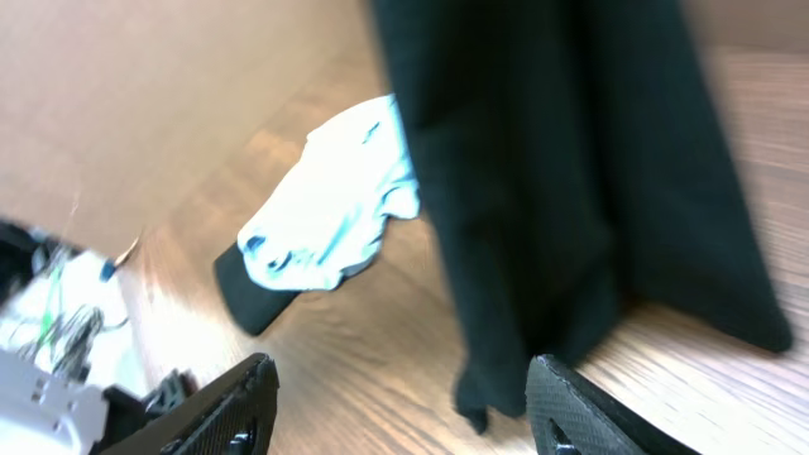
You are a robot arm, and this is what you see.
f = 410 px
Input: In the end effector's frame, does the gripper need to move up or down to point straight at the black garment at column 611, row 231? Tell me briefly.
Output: Shift down.
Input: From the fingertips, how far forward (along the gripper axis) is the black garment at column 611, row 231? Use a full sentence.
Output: Moving straight along its axis, the tool tip reaches the level of the black garment at column 611, row 231 after 222 millimetres.
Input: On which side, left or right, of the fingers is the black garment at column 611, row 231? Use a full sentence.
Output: Measured against the claw, the black garment at column 611, row 231 lies right.
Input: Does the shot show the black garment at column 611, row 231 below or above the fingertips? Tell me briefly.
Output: The black garment at column 611, row 231 appears above the fingertips in the shot.
